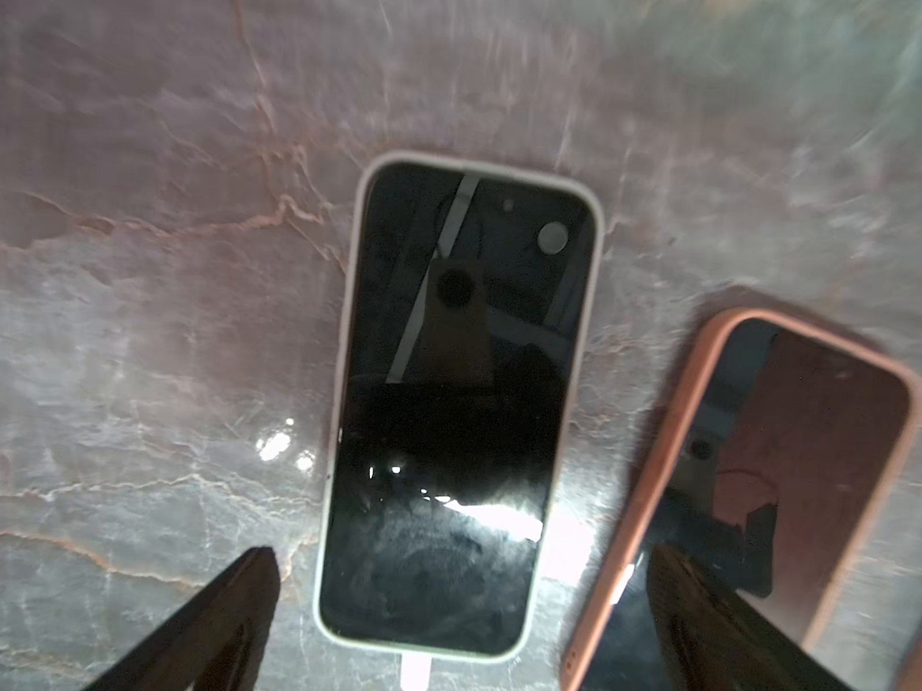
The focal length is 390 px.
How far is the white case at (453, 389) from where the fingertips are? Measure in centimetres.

Around 4.5 centimetres, I'd say.

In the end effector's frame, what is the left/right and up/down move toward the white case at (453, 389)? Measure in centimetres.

It's 0.3 centimetres left and 2.1 centimetres up.

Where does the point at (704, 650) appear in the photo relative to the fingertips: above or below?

The point at (704, 650) appears below the fingertips in the photo.

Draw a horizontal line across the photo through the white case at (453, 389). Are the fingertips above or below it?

The fingertips appear below the white case at (453, 389) in the photo.

